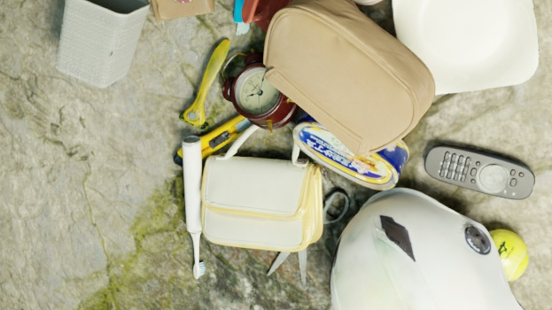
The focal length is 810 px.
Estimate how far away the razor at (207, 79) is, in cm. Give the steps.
Edge pixels: (229, 39), (186, 123)
Real span across the line of sight ~ 12.7 cm
Apparent span = sqrt((229 - 186)**2 + (123 - 39)**2) = 94 px
Depth = focal length * real span / apparent span = 810 * 12.7 / 94 = 109.4 cm
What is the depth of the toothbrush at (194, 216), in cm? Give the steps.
Edge pixels: (190, 136), (199, 278)
Real span across the line of sight ~ 20.1 cm
Apparent span = sqrt((199 - 190)**2 + (278 - 136)**2) = 142 px
Depth = focal length * real span / apparent span = 810 * 20.1 / 142 = 114.7 cm
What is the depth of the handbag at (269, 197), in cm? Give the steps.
Edge pixels: (200, 204), (323, 204)
Real span across the line of sight ~ 16.5 cm
Apparent span = 323 - 200 = 123 px
Depth = focal length * real span / apparent span = 810 * 16.5 / 123 = 108.7 cm
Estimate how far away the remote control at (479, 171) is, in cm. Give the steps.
Edge pixels: (425, 156), (533, 185)
Real span across the line of sight ~ 14.2 cm
Apparent span = sqrt((533 - 425)**2 + (185 - 156)**2) = 112 px
Depth = focal length * real span / apparent span = 810 * 14.2 / 112 = 102.7 cm
